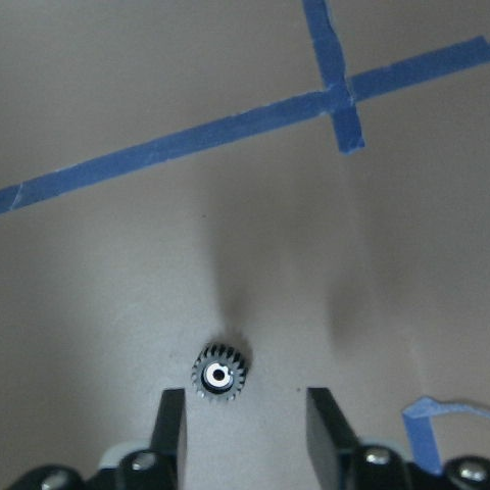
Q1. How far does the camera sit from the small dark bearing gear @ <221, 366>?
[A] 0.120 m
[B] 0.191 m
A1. B

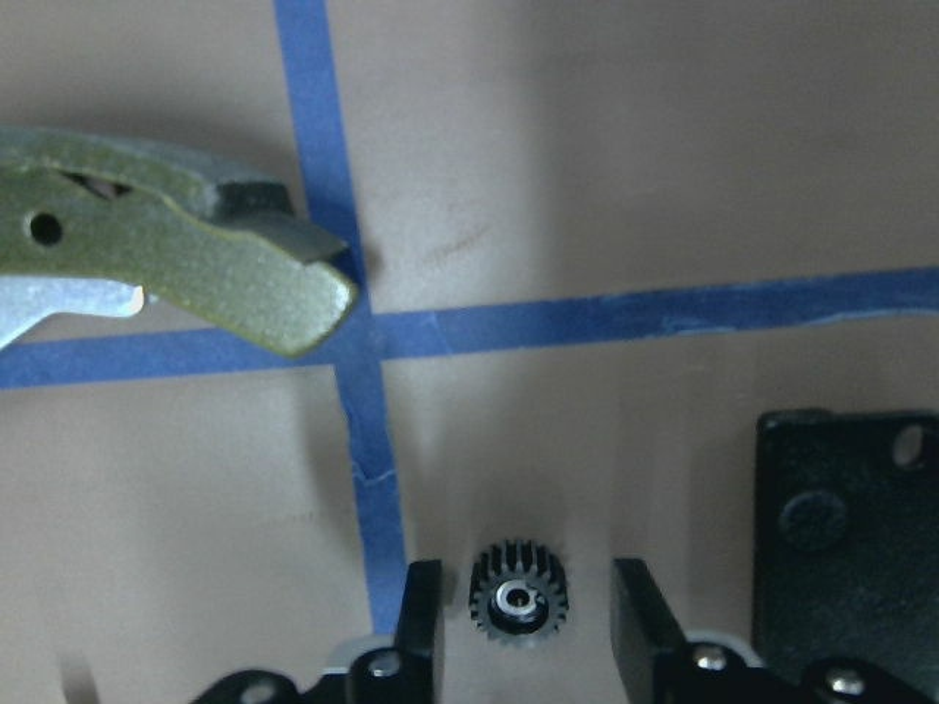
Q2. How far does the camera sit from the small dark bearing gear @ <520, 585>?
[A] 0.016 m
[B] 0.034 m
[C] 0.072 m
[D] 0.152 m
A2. D

